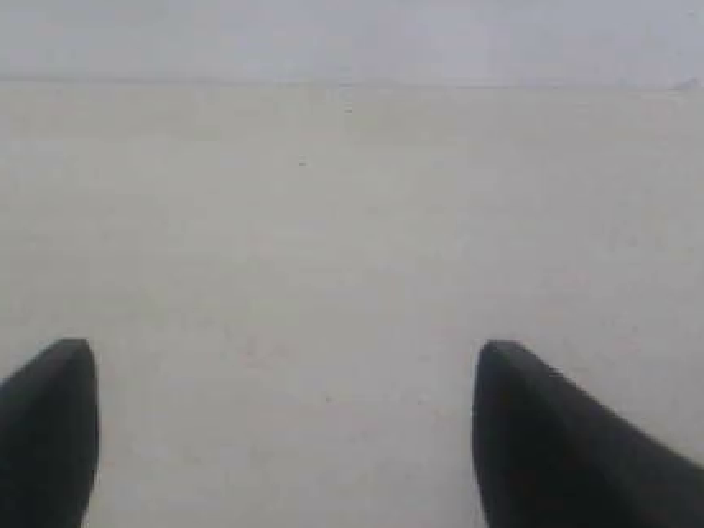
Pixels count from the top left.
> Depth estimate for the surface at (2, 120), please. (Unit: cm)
Estimated at 60.4 cm.
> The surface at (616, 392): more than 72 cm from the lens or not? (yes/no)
No
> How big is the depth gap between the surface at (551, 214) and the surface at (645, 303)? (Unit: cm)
7.3 cm.
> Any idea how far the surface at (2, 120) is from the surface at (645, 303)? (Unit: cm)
47.1 cm
